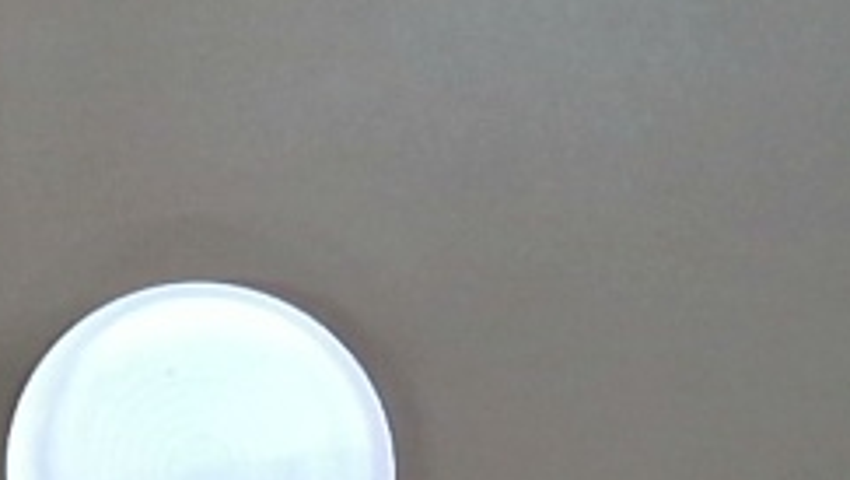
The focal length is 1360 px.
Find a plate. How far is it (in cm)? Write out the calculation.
Location: (194, 436)
Edge pixels: (5, 474), (393, 474)
Apparent size = 393 - 5 = 388 px
Actual size ≈ 18.5 cm
Depth = focal length * actual size / apparent size = 1360 * 18.5 / 388 = 64.8 cm
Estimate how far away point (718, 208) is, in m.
0.630
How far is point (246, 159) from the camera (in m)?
0.636
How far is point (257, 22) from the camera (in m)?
0.625
